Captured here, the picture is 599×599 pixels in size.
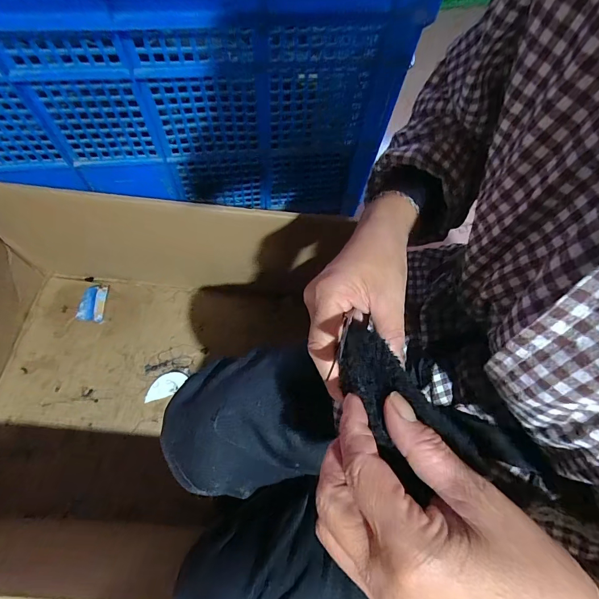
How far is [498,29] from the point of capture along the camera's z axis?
20.9 centimetres

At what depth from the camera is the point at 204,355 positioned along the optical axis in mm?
752

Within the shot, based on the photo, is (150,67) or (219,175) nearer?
(150,67)

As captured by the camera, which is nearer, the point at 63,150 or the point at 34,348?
the point at 63,150

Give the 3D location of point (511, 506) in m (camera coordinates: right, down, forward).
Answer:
(0.092, 0.089, 0.151)

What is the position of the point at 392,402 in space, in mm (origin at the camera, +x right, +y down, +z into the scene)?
(49, 54, 183)

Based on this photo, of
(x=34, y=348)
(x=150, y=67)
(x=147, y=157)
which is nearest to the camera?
(x=150, y=67)

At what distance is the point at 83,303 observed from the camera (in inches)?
29.69

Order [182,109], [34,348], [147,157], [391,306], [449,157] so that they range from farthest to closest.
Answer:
[34,348], [147,157], [182,109], [449,157], [391,306]

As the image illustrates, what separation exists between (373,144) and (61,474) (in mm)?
843

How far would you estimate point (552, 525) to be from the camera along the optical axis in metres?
0.263

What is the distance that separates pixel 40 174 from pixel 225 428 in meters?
0.536

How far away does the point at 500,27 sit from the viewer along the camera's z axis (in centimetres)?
20.8

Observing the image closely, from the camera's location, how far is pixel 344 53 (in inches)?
17.58

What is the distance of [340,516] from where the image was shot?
16.5cm

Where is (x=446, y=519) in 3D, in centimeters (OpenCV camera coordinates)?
(6.3, 9.4, 14.9)

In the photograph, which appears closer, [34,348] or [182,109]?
[182,109]

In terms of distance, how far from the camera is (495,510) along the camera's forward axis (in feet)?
0.487

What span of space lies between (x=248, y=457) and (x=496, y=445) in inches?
7.68

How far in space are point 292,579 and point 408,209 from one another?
28.3cm

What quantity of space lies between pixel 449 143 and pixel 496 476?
26.5 centimetres

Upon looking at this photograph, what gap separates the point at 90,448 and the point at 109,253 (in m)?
0.404

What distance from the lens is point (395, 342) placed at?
232mm
